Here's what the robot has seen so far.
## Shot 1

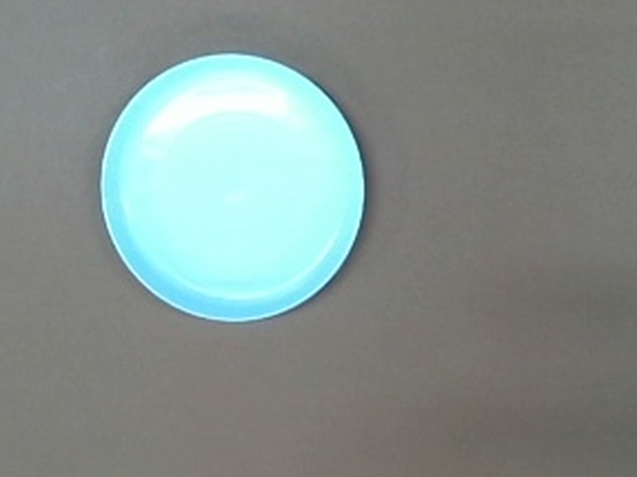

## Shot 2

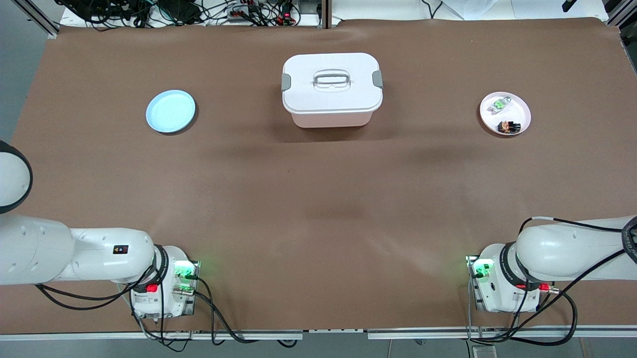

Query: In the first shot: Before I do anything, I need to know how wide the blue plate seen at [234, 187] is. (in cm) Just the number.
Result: 18.6
